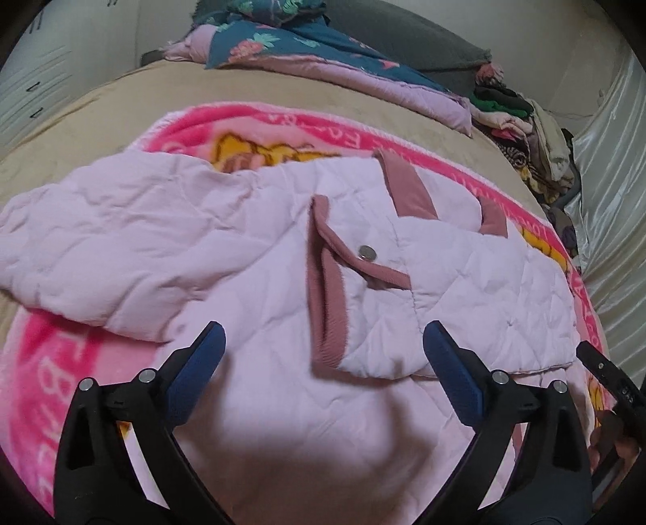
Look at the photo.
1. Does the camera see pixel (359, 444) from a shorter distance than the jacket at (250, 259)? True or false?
true
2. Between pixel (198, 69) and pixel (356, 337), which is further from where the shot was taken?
pixel (198, 69)
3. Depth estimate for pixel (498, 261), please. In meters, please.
roughly 0.224 m
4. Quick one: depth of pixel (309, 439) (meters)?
roughly 0.115 m
